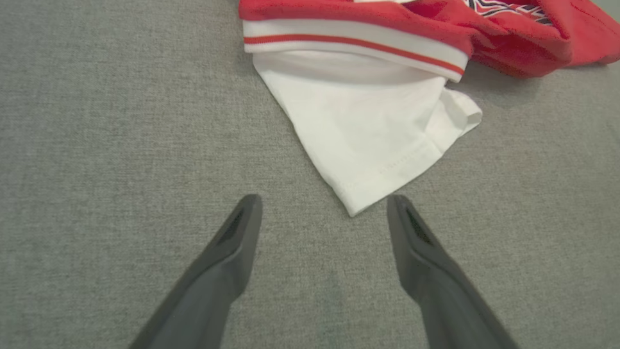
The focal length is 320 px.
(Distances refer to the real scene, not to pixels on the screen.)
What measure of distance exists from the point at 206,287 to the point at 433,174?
0.153 meters

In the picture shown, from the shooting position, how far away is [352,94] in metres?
0.190

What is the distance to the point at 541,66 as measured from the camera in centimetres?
22.0

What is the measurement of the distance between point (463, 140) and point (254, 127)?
13.4 cm

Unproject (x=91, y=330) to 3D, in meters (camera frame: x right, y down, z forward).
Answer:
(-0.084, 0.060, 0.115)

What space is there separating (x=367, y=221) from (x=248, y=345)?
8.1 cm

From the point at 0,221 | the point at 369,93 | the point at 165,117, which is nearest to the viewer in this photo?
the point at 0,221

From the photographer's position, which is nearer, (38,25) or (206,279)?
(206,279)

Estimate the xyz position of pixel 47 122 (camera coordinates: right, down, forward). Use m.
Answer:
(-0.122, -0.024, 0.144)

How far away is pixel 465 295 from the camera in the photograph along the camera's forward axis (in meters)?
0.066

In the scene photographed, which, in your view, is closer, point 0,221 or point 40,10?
point 0,221

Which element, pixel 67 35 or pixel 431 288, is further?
pixel 67 35

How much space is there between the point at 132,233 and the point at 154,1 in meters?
0.153

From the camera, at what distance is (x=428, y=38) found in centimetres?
17.9

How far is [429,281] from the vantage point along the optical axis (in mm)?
72

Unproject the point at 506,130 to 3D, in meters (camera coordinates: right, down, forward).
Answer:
(0.139, -0.031, 0.219)

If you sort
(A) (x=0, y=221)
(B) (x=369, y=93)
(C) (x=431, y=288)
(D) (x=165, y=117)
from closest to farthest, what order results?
(C) (x=431, y=288) < (A) (x=0, y=221) < (D) (x=165, y=117) < (B) (x=369, y=93)

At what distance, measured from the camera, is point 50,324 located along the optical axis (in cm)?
11.3

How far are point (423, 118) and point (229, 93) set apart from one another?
11.3cm

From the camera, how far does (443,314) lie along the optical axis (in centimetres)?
6.5

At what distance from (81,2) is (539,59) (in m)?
0.298

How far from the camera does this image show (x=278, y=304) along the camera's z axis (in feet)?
0.447

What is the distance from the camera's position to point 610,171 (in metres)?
0.233
